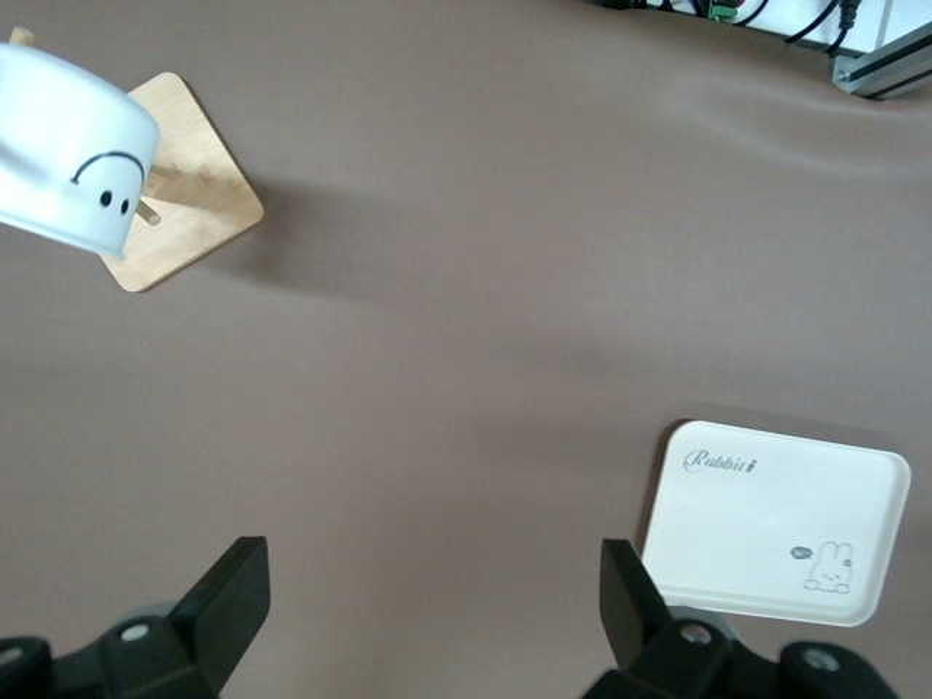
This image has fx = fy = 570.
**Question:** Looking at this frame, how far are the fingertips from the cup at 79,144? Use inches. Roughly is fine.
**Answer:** 11

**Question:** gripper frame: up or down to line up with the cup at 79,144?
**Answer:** up

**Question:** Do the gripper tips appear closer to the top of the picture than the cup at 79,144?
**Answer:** no

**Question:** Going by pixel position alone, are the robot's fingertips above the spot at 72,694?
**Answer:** yes

